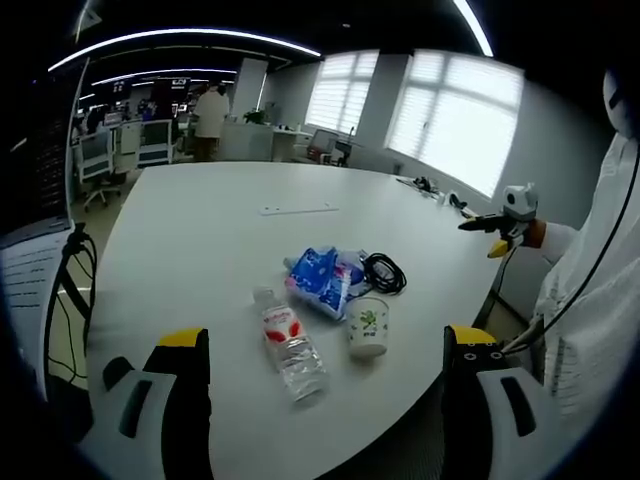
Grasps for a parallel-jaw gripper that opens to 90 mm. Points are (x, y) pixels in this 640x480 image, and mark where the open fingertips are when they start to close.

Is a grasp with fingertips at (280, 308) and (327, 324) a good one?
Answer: No

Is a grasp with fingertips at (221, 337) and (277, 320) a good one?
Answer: No

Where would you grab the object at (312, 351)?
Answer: [[252, 346], [308, 329]]

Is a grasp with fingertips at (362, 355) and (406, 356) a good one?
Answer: No

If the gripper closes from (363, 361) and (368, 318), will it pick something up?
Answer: No

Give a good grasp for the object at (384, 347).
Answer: [[341, 326], [390, 333]]

